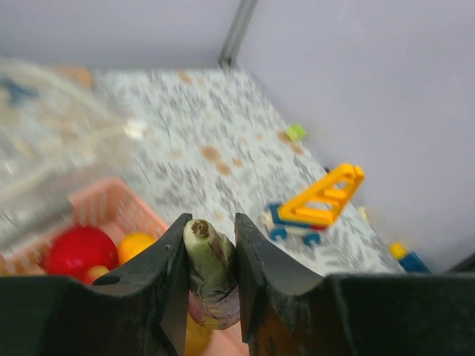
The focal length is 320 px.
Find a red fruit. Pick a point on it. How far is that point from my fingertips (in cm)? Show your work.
Where the fingertips would meet: pixel (213, 221), depth ≈ 14.9 cm
Red fruit: pixel (84, 248), depth ≈ 33.5 cm
Forward = object depth - fingertip depth = 33.5 - 14.9 = 18.6 cm
Right of the fingertips ≈ -13.7 cm
Down from the fingertips ≈ 5.1 cm
Total distance = √(forward² + right² + down²) = √(18.6² + (-13.7)² + 5.1²) = 23.7 cm
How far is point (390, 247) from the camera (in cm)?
60.7
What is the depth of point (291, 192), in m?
0.607
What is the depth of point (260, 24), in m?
0.772
